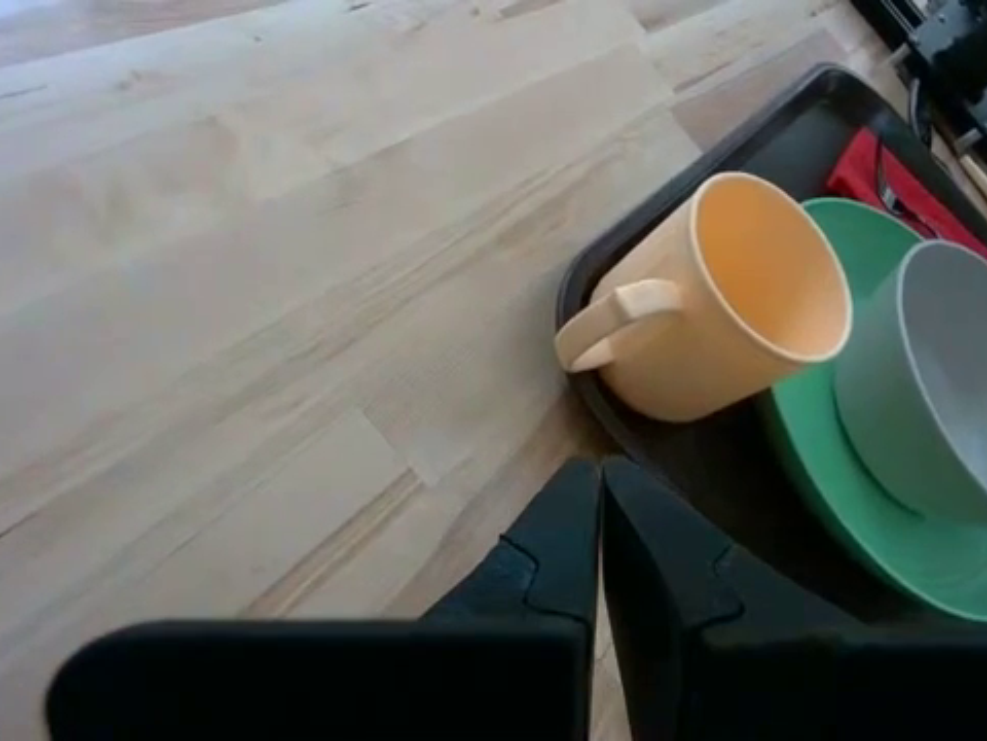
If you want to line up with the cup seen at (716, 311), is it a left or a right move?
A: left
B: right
B: right
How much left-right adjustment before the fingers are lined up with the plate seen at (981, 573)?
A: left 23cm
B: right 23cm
B: right 23cm
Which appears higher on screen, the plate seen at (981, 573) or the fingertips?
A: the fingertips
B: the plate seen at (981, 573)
A: the fingertips
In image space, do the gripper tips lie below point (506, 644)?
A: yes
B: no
B: no
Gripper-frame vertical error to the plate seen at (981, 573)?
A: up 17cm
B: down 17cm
B: down 17cm
